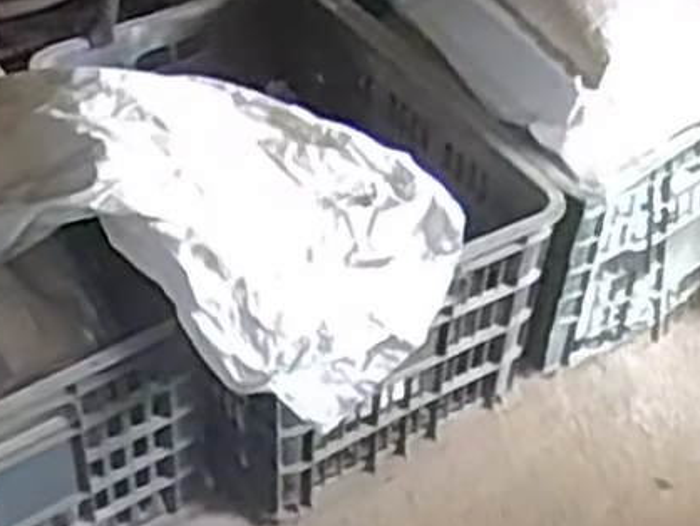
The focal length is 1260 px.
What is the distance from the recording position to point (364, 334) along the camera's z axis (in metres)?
1.00

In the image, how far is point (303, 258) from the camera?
1.04 meters

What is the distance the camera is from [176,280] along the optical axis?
1.02 meters

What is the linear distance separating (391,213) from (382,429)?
260 millimetres

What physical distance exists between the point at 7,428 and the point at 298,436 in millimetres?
280

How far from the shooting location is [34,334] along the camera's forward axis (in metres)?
1.15

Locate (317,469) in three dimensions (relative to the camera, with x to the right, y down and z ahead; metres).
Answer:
(-0.032, 0.203, 1.231)

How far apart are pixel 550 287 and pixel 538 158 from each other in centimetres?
13.4

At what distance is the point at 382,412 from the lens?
125.5 cm

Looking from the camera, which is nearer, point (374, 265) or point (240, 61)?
point (374, 265)

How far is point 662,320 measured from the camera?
4.624 feet

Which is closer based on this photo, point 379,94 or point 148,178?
point 148,178

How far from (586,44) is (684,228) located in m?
0.26

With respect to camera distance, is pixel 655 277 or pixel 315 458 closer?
pixel 315 458

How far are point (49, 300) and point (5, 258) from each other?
62 mm

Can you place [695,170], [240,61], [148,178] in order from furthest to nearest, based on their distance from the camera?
[240,61] > [695,170] > [148,178]

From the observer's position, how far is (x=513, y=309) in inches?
48.91

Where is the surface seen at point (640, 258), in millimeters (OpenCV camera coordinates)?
(307, -4, 1328)

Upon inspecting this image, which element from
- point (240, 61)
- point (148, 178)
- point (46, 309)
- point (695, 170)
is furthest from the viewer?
point (240, 61)

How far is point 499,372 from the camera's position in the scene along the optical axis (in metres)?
1.31

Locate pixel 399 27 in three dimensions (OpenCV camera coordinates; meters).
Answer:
(0.055, -0.264, 1.418)

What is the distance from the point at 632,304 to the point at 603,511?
24.4 centimetres

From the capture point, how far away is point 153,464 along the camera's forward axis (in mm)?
1153
